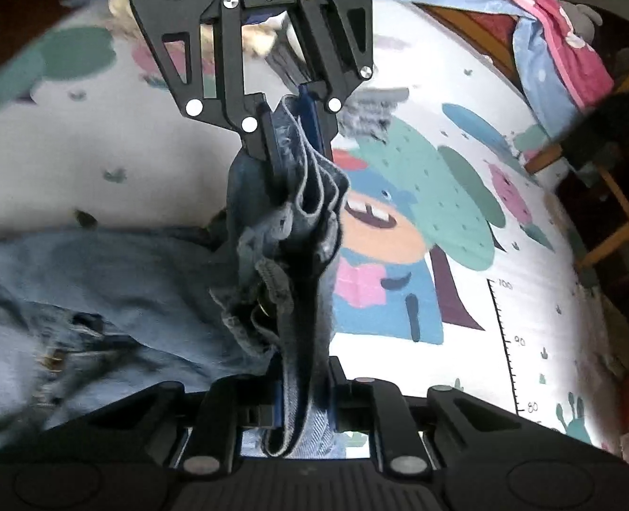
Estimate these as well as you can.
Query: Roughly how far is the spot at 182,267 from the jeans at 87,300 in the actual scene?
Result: 72 mm
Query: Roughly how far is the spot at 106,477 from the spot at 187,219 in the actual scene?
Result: 293 mm
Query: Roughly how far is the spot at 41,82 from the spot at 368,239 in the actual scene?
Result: 475 mm
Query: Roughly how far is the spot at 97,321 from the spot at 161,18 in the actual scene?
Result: 198 mm
